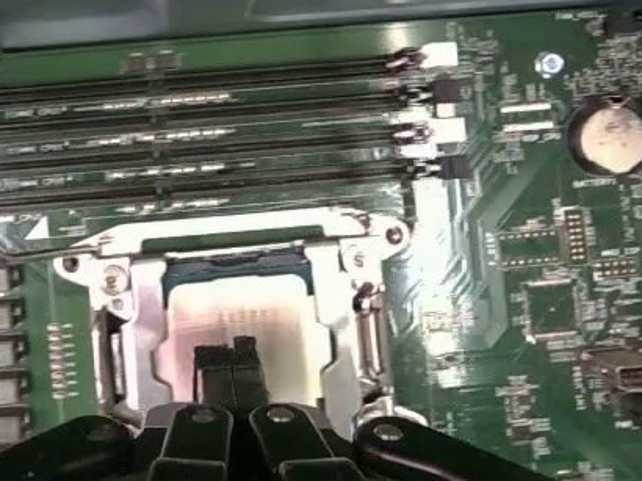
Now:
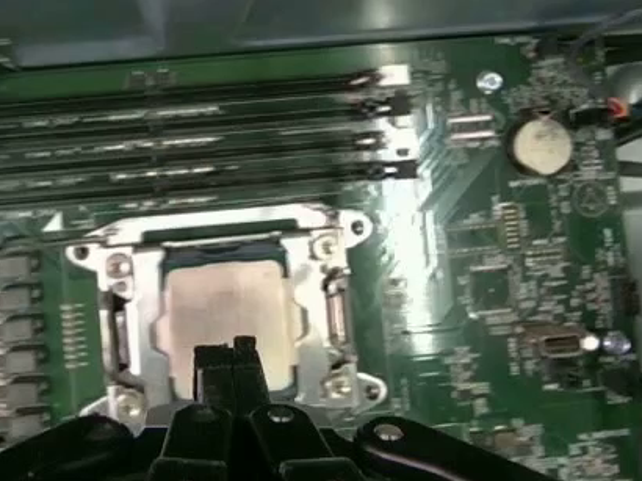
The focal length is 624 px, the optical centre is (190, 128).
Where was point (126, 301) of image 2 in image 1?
[122, 322]
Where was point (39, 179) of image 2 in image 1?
[23, 178]
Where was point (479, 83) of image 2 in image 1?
[538, 66]
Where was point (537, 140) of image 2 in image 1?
[607, 132]
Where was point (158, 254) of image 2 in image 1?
[160, 267]
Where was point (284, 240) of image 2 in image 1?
[308, 250]
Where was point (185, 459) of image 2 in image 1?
on the gripper
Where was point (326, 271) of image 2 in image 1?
[357, 287]
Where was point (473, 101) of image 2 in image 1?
[530, 86]
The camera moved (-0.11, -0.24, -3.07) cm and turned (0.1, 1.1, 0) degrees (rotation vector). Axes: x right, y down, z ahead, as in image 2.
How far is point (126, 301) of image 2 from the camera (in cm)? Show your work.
Match in image 1: (122, 322)
Lens distortion: small
With the camera's turn undone = (122, 322) rotated by (-0.1, -1.1, 0) degrees = (110, 324)
Disparity in y = 324 - 301 = 23 px
Pixels from centre = 324 - 128 = 196 px
Depth = (focal length * move down - pixels from centre * move ahead) / disparity = (624 * (-0.24) - 196 * (-3.07)) / 23 = (-149.76 - (-601.72)) / 23 = 451.96 / 23 = 19.7 cm
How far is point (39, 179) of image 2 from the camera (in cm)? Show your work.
Match in image 1: (23, 178)
Lens distortion: small
With the camera's turn undone = (23, 178) rotated by (-0.1, -1.1, 0) degrees = (10, 179)
Disparity in x = 10 - 39 = -29 px
Pixels from centre = 10 - 190 = -180 px
Depth = (focal length * move right - pixels from centre * move ahead) / disparity = (624 * (-0.11) - (-180) * (-3.07)) / (-29) = (-68.64 - 552.6) / (-29) = -621.24 / (-29) = 21.4 cm
